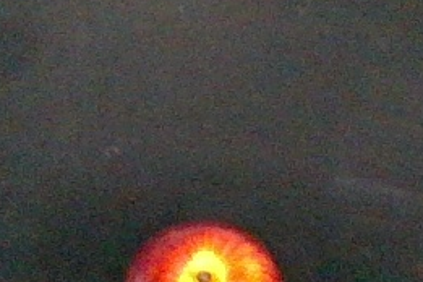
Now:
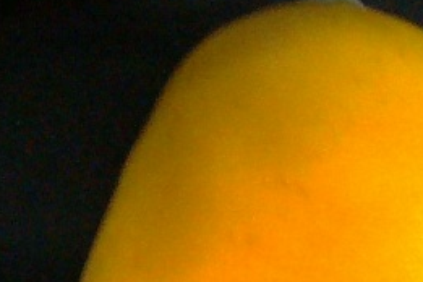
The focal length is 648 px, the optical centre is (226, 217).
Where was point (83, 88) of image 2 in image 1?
out of view
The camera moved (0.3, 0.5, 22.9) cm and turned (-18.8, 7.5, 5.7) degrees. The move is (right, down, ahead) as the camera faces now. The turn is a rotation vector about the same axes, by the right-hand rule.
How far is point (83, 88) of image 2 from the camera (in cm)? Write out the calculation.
Same point in image 1: out of view, so can't triangulate
Estimated depth ~ 11.3 cm
